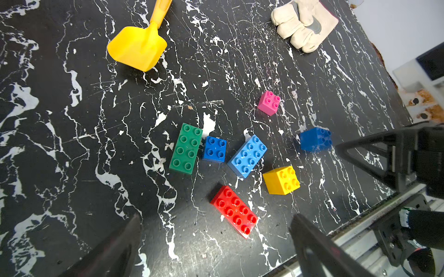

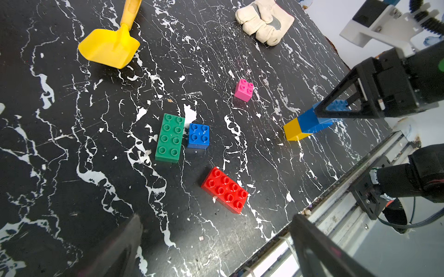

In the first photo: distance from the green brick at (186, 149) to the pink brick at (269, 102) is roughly 17.0 cm
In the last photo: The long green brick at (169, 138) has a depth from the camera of 21.8 cm.
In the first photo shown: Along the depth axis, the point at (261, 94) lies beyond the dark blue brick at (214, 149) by 8.1 cm.
